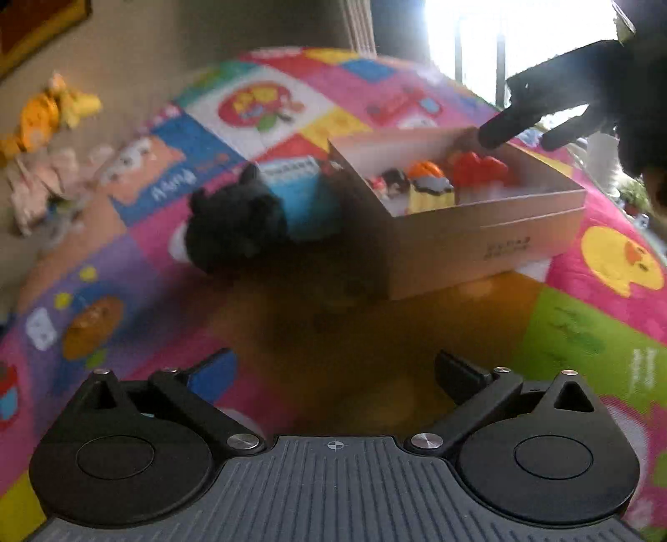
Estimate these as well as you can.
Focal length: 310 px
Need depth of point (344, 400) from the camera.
roughly 6.6 inches

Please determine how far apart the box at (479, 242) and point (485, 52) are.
roughly 125.0 inches

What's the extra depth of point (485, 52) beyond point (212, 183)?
roughly 69.7 inches

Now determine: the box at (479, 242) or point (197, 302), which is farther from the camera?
point (197, 302)

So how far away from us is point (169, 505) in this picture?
roughly 1.5 inches

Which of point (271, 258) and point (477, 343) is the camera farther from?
point (271, 258)

